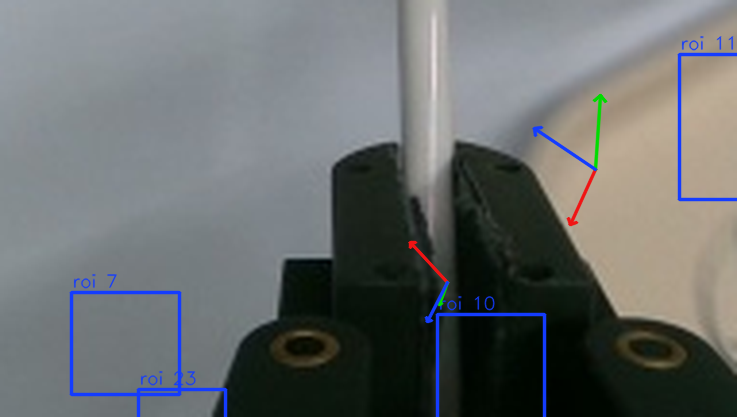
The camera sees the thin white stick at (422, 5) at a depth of 0.10 m.
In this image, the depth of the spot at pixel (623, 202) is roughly 0.18 m.
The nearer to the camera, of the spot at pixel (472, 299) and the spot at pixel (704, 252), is the spot at pixel (472, 299).
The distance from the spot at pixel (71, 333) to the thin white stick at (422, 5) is 0.10 m.
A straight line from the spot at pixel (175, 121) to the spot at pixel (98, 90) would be 0.02 m long.
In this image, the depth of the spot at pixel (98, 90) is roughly 0.18 m.
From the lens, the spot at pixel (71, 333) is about 0.16 m away.
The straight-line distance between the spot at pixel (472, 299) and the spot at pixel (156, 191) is 0.10 m.
